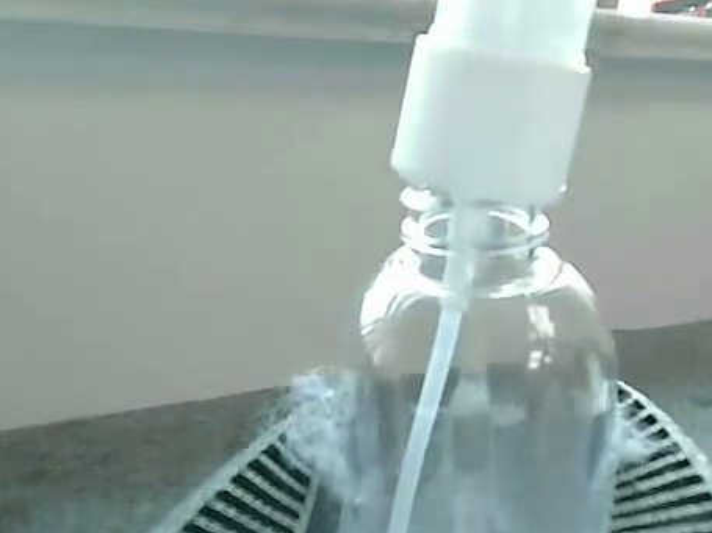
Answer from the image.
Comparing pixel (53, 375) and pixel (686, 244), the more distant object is pixel (686, 244).
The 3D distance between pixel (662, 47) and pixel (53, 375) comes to 46.5 centimeters.
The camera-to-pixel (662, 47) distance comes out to 49.8 centimeters.
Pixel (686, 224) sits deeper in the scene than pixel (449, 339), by 50.3 centimeters.
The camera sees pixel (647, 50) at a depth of 49.9 centimeters.
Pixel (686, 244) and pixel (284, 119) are 37.8 centimeters apart.
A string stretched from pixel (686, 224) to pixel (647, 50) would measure 17.7 centimeters.
